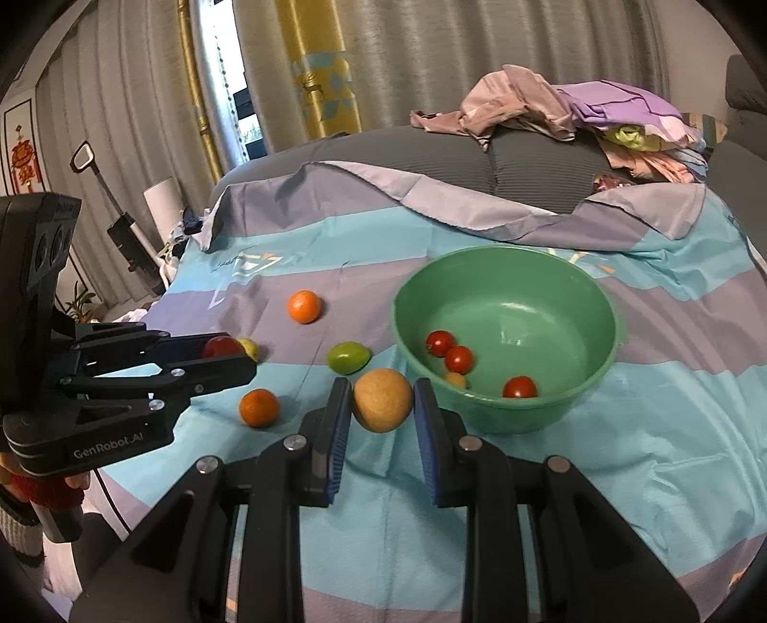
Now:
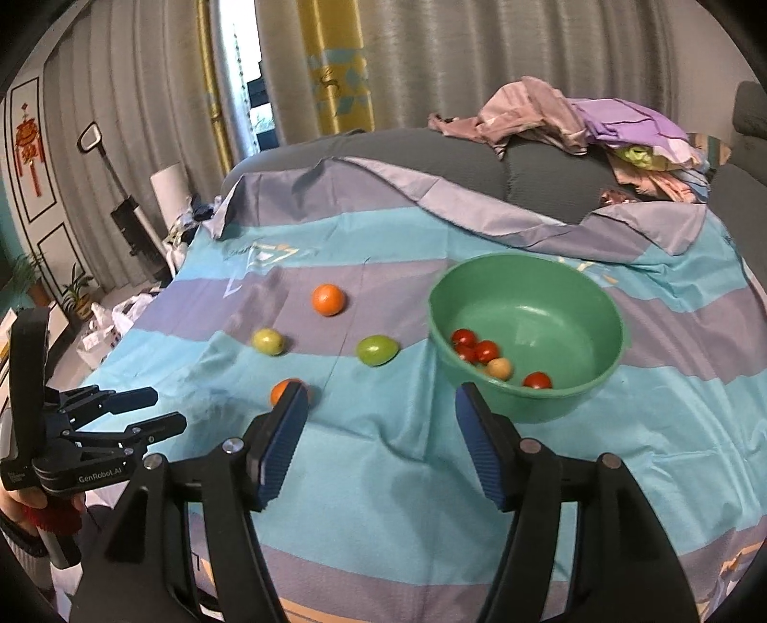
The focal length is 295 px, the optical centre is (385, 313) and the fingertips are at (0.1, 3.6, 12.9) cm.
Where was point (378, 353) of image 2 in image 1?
[347, 361]
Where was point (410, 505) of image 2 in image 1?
[368, 524]
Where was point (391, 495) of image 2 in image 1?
[349, 513]
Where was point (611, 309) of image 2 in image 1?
[602, 302]
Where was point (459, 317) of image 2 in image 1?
[436, 318]
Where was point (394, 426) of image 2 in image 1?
[356, 439]
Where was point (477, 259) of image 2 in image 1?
[450, 255]
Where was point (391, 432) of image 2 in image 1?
[352, 445]
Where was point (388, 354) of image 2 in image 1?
[358, 361]
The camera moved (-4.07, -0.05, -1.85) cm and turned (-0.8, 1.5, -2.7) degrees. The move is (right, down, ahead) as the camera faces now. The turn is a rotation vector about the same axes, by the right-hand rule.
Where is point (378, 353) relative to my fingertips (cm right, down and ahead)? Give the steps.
Match in image 1: (347, 361)
Lens distortion: small
Corrected for the turn = (347, 361) rotated by (0.8, -1.5, 2.7) degrees = (337, 355)
Shift in x = 337 − 378 = -41 px
Pixels from centre = 337 − 385 = -48 px
Depth = (focal length × move right − pixels from centre × move ahead) ÷ shift = (295 × (-4.07) − (-48) × (-1.85)) ÷ (-41) = (-1200.65 − 88.8) ÷ (-41) = -1289.45 ÷ (-41) = 31.5 cm
Right of the camera = (x − centre x) × depth ÷ focal length = (378 − 385) × 31.5 ÷ 295 = -0.7 cm
Down from the camera = (y − centre y) × depth ÷ focal length = (353 − 313) × 31.5 ÷ 295 = 4.3 cm
From the fingertips = (right, down, depth) − fingertips = (-0.7, 4.3, 31.5) − (0.1, 3.6, 12.9) = (-0.8, 0.7, 18.6) cm
Between the fingers? no
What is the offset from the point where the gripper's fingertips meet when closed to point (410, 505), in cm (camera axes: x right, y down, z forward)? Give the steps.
Match in image 1: (368, 524)
Lens distortion: too large to triangulate
Estimated depth ≈ 18.3 cm
Right of the camera ≈ 1.8 cm
Down from the camera ≈ 14.1 cm
From the fingertips = (right, down, depth) − fingertips = (1.8, 14.1, 18.3) − (0.1, 3.6, 12.9) = (1.7, 10.5, 5.4) cm
Between the fingers? no
